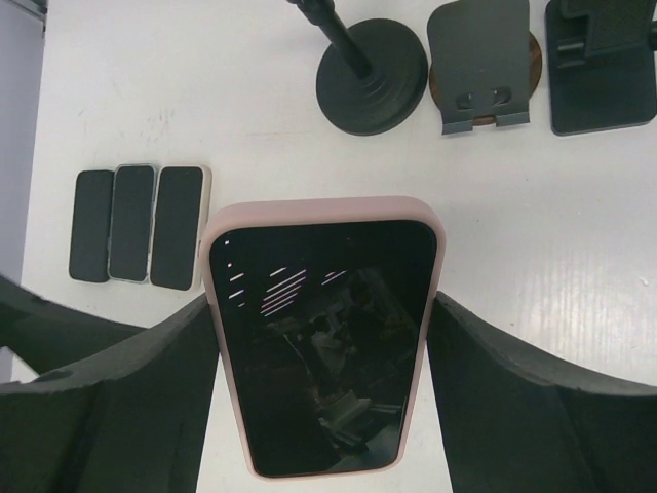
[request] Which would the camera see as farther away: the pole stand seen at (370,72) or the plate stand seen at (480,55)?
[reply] The pole stand.
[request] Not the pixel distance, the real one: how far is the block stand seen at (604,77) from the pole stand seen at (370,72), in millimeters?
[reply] 191 millimeters.
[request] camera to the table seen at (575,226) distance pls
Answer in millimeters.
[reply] 320 millimeters.
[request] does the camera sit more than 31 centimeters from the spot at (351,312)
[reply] No.
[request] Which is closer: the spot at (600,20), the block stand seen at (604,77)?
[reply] The spot at (600,20).
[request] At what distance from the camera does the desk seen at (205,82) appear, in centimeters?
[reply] 48.0 centimeters.
